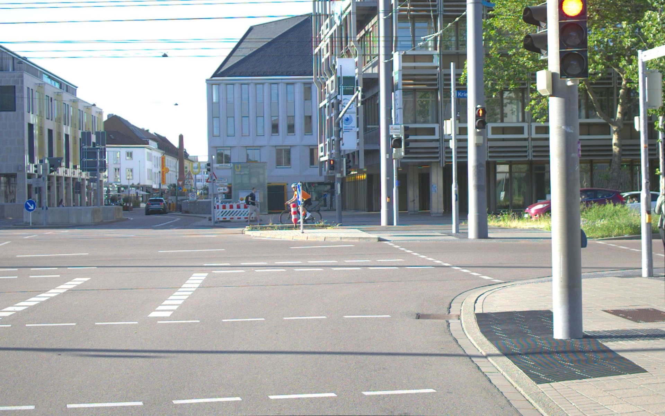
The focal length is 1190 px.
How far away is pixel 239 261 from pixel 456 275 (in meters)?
5.16

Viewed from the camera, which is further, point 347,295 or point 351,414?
point 347,295

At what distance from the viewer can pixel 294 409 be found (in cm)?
809

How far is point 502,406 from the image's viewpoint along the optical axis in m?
8.21

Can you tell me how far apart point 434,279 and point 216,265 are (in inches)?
197

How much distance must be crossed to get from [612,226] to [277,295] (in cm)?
1602

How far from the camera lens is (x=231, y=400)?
28.0 feet

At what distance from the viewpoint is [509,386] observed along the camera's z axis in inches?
358

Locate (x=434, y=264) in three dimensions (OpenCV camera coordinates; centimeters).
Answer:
(195, 113, 2232)

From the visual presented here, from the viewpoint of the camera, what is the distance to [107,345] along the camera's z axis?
11.2 metres

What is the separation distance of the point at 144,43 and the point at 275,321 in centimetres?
2177

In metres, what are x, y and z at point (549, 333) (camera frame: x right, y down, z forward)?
(2.22, 1.30, 12.03)

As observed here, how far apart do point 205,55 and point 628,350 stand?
91.5 feet

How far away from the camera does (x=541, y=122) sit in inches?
2608

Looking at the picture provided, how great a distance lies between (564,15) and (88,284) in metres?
44.1

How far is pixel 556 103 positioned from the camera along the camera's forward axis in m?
62.8

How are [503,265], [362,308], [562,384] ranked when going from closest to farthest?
1. [562,384]
2. [362,308]
3. [503,265]

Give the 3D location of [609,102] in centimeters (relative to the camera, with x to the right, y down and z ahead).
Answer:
(1460, -523, 6203)

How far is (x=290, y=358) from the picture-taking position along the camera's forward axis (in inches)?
407

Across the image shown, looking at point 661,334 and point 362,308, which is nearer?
point 661,334

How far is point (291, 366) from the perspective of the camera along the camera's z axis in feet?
32.5

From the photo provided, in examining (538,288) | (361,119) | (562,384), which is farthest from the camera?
(361,119)
